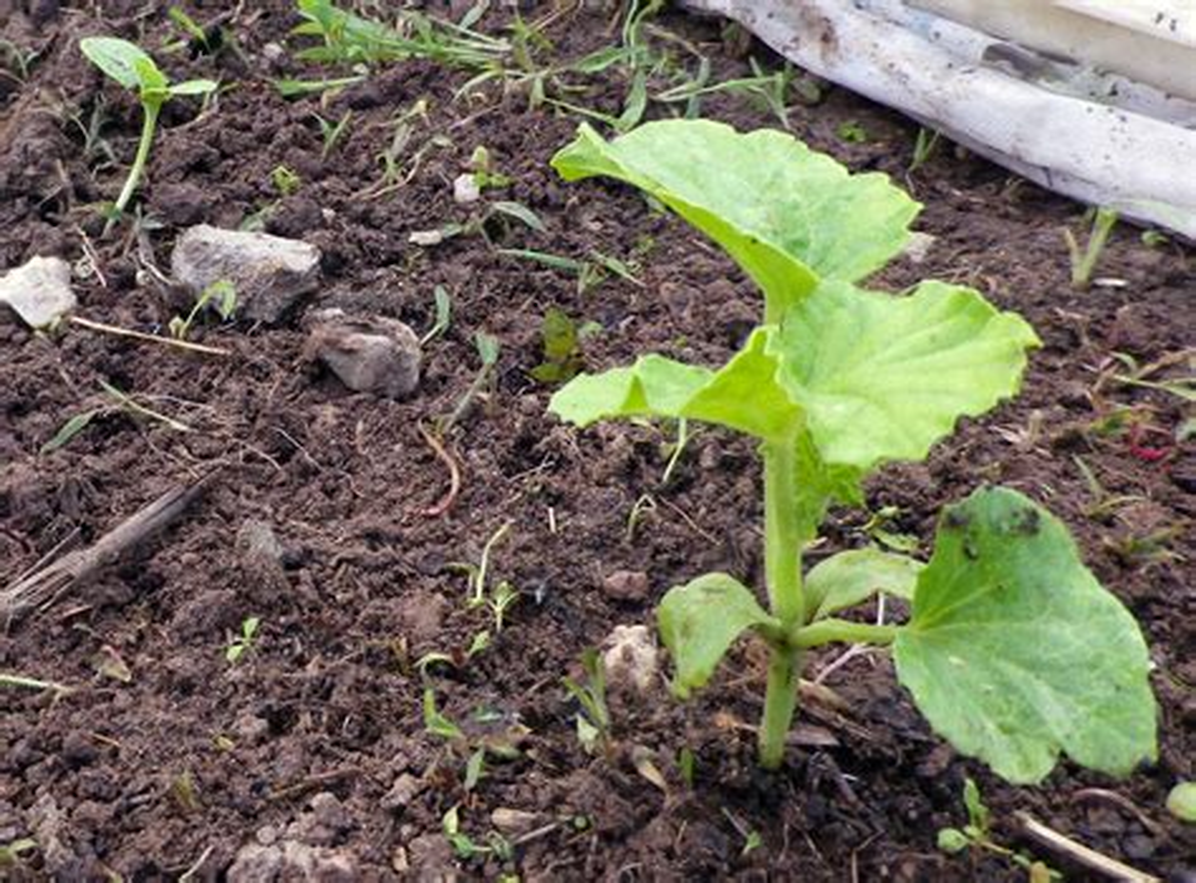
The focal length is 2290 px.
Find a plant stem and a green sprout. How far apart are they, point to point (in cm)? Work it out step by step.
Plant stem: at (780, 594), depth ≈ 62.1 cm
Green sprout: at (838, 430), depth ≈ 54.5 cm
Gap across the image ≈ 4.5 cm
Depth gap = 62.1 - 54.5 = 7.6 cm
Total distance = sqrt(gap across the image^2 + depth gap^2) = sqrt(4.5^2 + 7.6^2) = 8.8 cm
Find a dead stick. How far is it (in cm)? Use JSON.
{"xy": [147, 336], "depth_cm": 83.9}
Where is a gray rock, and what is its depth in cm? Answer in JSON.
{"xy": [248, 268], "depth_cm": 85.2}
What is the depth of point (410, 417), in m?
0.800
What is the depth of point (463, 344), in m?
0.832
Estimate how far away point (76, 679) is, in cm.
71.0
